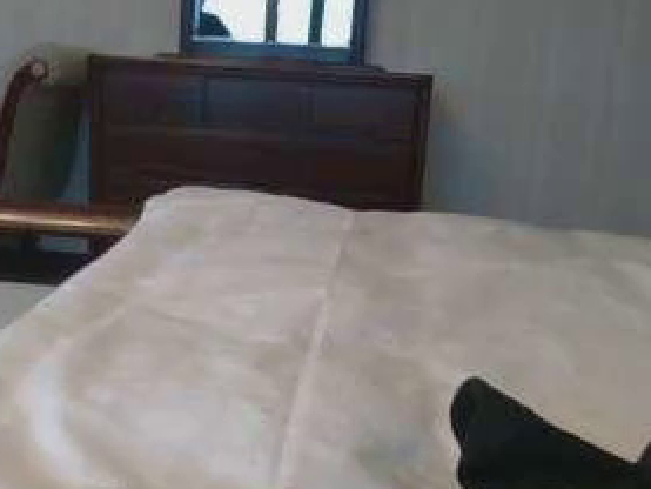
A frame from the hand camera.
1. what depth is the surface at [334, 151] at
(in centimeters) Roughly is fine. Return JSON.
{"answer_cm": 316}
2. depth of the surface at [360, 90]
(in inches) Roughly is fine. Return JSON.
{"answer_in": 123}
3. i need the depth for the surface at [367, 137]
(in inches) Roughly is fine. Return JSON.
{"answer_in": 124}
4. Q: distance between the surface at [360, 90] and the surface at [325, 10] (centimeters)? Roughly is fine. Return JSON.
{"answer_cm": 56}
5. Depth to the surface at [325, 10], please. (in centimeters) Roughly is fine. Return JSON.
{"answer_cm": 353}
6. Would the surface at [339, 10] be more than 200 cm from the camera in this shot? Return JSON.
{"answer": true}
